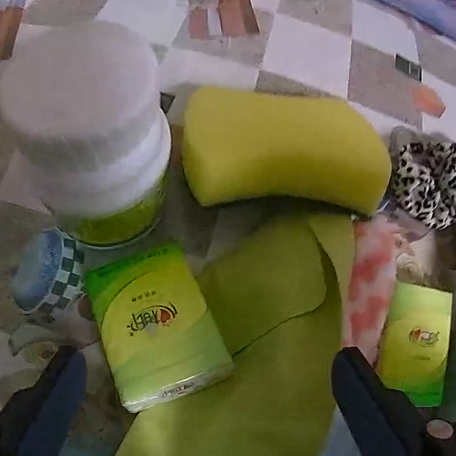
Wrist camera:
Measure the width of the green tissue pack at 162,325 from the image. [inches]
Best guess: 1.8 inches.
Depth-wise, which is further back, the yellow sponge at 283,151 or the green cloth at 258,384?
That's the yellow sponge.
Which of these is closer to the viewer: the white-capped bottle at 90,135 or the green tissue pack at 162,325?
That would be the white-capped bottle.
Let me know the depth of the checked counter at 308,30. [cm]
The camera is 24.4 centimeters from the checked counter at 308,30.
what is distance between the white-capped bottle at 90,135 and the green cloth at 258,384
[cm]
~10.4 centimeters
